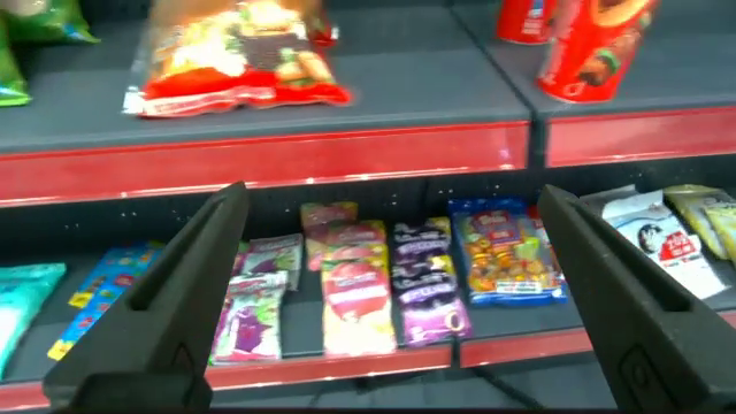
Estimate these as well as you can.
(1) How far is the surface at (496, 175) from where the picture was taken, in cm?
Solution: 74.7 cm
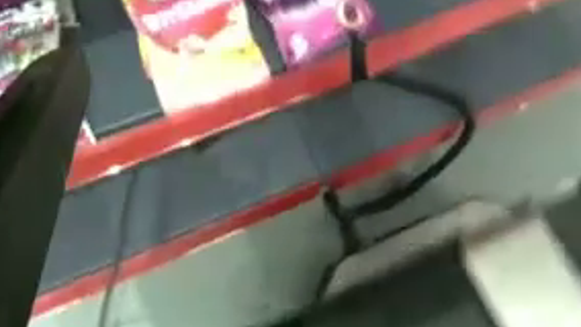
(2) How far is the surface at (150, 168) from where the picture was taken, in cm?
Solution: 102.6 cm
